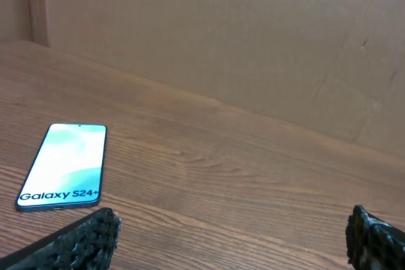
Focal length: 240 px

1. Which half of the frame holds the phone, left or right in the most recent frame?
left
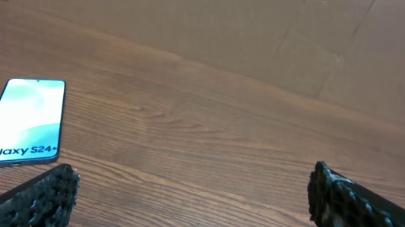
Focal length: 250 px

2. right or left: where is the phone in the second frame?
left
